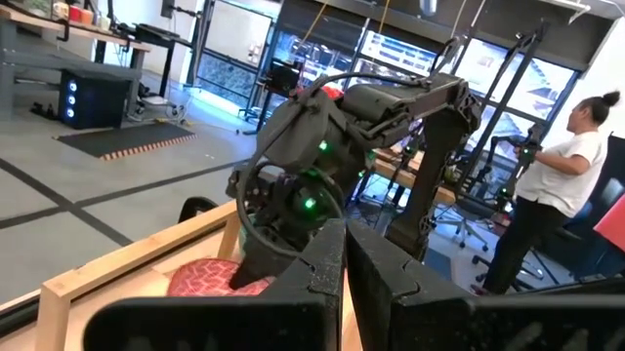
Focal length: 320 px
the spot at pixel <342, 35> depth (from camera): 4.58 meters.
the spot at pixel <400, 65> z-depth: 4.55 meters.
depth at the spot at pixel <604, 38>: 3.95 meters.
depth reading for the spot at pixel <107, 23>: 2.97 meters.
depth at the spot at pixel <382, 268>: 0.07 meters.
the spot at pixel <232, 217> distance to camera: 0.45 meters.
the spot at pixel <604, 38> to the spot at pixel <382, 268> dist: 5.60 meters.
